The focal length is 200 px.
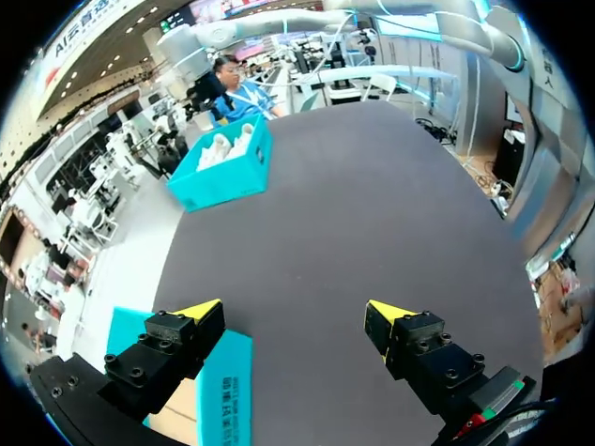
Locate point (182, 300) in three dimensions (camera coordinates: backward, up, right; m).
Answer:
(-0.408, -0.193, -0.287)

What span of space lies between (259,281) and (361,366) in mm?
263

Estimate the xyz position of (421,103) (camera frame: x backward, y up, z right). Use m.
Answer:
(-2.524, 2.119, 2.192)

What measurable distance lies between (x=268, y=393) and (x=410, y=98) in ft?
13.938

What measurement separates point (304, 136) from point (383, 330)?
2.609ft

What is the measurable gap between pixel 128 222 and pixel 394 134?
4.048 metres

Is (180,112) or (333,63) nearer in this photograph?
(333,63)

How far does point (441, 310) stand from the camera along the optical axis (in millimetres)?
260

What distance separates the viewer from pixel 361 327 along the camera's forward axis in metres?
0.291

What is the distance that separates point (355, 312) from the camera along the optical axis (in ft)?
1.021

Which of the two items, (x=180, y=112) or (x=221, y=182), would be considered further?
(x=180, y=112)

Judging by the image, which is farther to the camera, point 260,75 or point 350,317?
point 260,75

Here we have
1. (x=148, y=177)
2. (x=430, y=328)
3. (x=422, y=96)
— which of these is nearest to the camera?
(x=430, y=328)

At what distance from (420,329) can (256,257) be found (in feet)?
1.334

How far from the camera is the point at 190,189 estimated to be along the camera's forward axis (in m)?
0.552

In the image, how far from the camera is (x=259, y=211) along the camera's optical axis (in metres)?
0.535

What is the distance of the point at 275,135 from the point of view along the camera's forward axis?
84.0 centimetres

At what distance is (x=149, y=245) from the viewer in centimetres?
60.3

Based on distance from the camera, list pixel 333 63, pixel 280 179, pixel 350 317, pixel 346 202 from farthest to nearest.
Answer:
pixel 333 63, pixel 280 179, pixel 346 202, pixel 350 317

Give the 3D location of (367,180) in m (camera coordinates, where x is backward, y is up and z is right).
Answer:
(-0.508, 0.115, 0.189)

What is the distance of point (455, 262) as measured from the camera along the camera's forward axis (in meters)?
0.303

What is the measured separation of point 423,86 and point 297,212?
4.388 metres

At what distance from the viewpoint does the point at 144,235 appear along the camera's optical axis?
666mm
